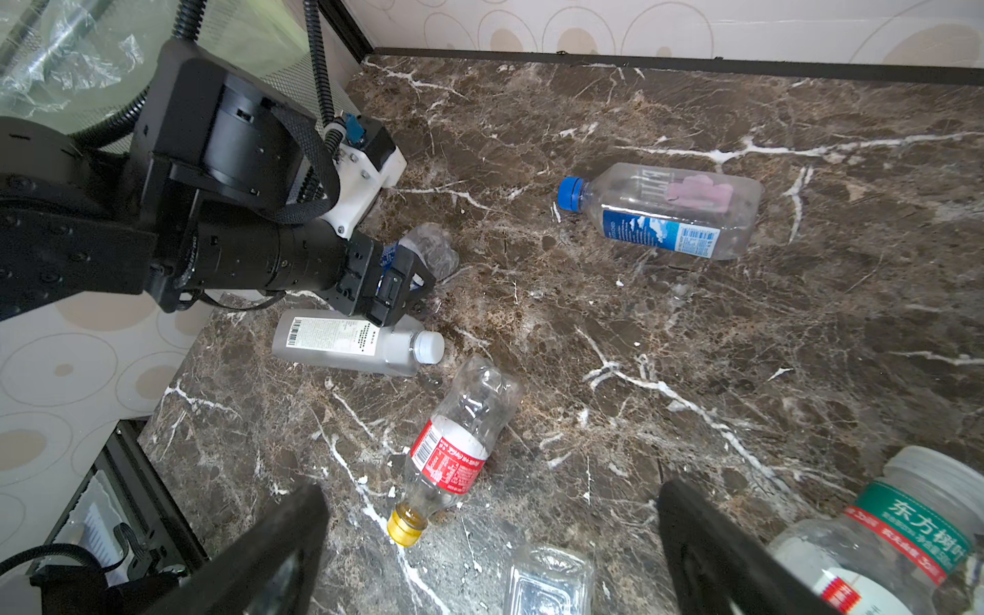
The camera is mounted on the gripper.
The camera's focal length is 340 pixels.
Q1. which way would the frosted white-labelled bottle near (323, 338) have to go, left or right, to be in the middle of the frame horizontally?
A: left B: right
A1. B

Q2. Relative to the blue label near (627, 227), how far left/right, up/down and forward/back is the frosted white-labelled bottle near (323, 338), using the camera's directions?
A: right by 12 inches / up by 4 inches / forward by 3 inches B: left by 12 inches / down by 4 inches / forward by 3 inches C: left by 12 inches / up by 4 inches / forward by 3 inches D: right by 12 inches / down by 4 inches / forward by 3 inches
A2. B

